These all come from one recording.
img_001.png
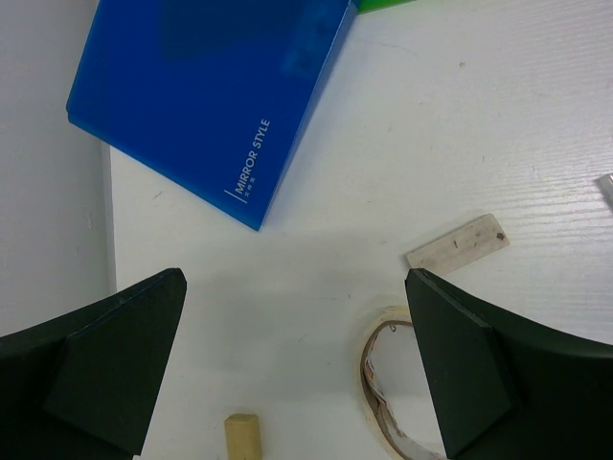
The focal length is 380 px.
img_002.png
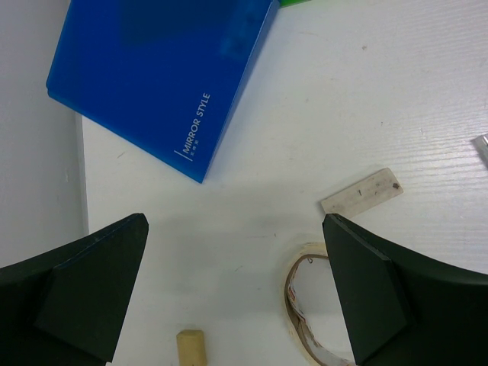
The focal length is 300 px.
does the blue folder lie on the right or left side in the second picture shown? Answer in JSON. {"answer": "left"}
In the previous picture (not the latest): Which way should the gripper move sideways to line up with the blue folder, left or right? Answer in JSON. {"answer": "left"}
